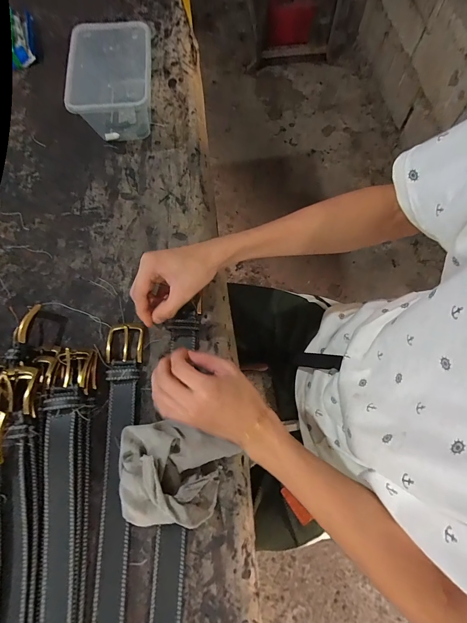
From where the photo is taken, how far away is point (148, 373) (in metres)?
0.403

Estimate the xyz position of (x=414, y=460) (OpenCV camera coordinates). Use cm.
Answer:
(14.3, 11.7, 24.4)

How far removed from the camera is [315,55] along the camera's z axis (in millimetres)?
1576

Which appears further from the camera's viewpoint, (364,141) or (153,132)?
(364,141)

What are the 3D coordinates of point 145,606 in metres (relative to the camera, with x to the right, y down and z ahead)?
(-0.092, 0.310, 0.327)

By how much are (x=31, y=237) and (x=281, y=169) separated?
1.275 metres

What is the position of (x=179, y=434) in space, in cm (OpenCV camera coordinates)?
(-6.2, 14.1, 35.7)

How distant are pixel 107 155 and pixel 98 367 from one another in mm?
345

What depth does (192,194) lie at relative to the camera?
478 mm

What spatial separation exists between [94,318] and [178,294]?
0.484ft

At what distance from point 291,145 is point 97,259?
1.341 m

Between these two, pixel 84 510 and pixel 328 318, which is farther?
pixel 328 318

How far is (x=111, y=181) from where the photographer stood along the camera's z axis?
49.3 cm

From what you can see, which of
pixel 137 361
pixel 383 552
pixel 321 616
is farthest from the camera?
pixel 321 616

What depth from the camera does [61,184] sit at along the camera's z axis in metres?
0.498

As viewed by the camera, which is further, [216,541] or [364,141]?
[364,141]

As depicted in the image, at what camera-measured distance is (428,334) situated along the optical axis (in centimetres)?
27.0

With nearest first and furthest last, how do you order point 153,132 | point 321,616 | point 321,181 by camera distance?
point 153,132 → point 321,616 → point 321,181

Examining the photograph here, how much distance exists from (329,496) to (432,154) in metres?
0.348

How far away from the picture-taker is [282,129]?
151.2 centimetres

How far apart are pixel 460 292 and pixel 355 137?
5.111 ft

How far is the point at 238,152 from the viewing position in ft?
4.778

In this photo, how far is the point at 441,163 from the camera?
29.3cm
